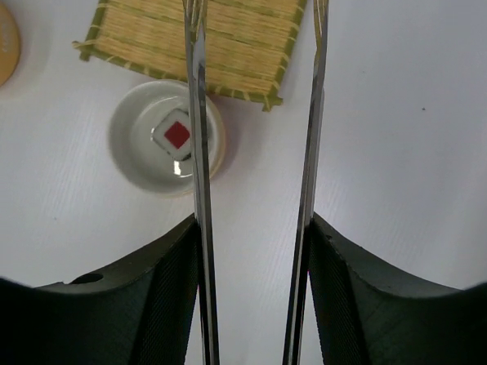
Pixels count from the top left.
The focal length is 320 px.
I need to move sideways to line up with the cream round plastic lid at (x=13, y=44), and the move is twenty-six centimetres to the left.
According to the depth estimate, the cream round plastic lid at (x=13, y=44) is thirty-four centimetres from the camera.
